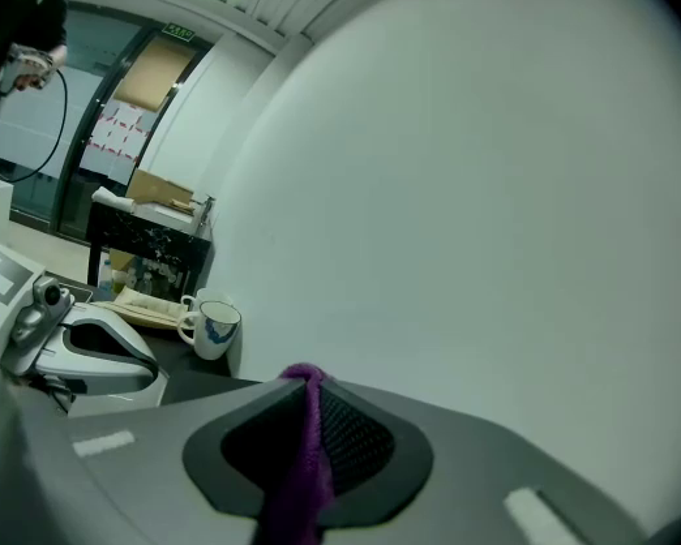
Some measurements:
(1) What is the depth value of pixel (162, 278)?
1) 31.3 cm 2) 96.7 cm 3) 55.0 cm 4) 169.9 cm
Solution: 2
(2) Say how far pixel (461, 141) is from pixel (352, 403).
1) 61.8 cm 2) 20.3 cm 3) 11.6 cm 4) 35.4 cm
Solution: 2
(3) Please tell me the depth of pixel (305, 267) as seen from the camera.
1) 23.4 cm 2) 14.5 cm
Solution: 1
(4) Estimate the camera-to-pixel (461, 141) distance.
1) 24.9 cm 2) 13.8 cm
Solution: 2
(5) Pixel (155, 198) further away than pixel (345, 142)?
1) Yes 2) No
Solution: 1
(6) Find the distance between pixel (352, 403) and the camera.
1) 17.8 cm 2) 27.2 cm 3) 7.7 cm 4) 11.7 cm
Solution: 3
